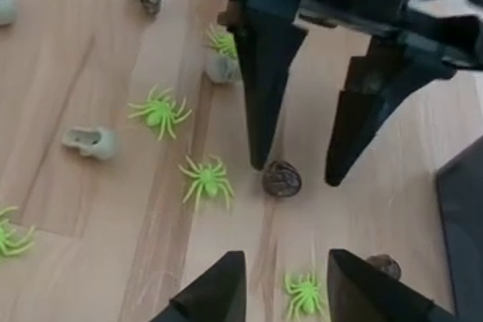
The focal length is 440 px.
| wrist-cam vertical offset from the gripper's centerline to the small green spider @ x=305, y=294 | down: 71 millimeters |
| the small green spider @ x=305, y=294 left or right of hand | right |
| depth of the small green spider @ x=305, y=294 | 222 millimeters |
